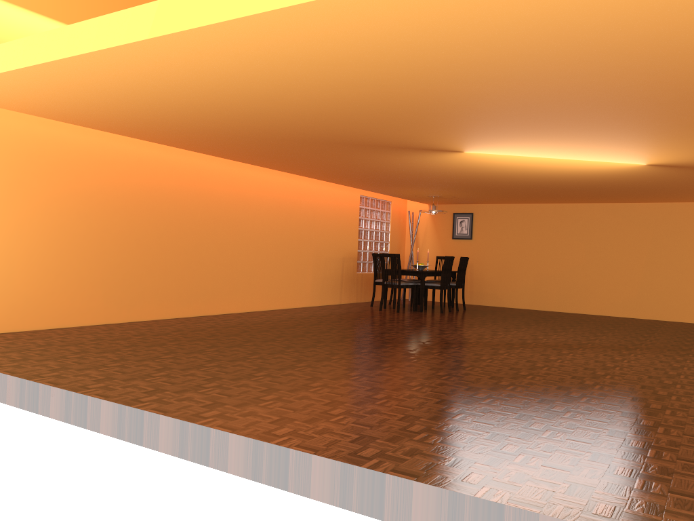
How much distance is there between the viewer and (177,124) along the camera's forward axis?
4.70 meters

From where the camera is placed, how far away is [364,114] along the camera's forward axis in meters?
4.11

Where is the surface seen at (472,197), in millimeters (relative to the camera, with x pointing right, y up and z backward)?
(1899, 963, -9130)

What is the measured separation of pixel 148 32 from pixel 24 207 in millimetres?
2883

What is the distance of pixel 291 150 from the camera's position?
565cm

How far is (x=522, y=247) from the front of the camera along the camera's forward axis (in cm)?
983

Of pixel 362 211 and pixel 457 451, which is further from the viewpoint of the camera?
pixel 362 211

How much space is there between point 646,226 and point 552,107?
239 inches

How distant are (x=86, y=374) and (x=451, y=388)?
212 centimetres

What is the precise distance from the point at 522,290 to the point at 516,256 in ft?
1.82

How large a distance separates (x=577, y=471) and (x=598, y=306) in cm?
761

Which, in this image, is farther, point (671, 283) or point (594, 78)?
point (671, 283)

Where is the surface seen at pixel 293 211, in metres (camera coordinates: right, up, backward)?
(-0.72, 0.66, -8.10)

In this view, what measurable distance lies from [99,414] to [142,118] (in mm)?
2438

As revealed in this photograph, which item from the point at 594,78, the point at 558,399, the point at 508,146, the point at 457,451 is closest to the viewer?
the point at 457,451

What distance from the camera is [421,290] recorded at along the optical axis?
8.37 m

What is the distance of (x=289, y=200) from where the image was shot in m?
8.00

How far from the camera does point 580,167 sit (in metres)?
5.95

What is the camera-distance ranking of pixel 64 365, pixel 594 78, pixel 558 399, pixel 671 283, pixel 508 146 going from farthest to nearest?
pixel 671 283 → pixel 508 146 → pixel 64 365 → pixel 558 399 → pixel 594 78

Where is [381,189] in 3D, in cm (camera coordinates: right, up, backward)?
(50, 102, -864)

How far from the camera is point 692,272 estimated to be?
8.54m

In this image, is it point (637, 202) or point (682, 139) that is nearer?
point (682, 139)

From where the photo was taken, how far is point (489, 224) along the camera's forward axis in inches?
399
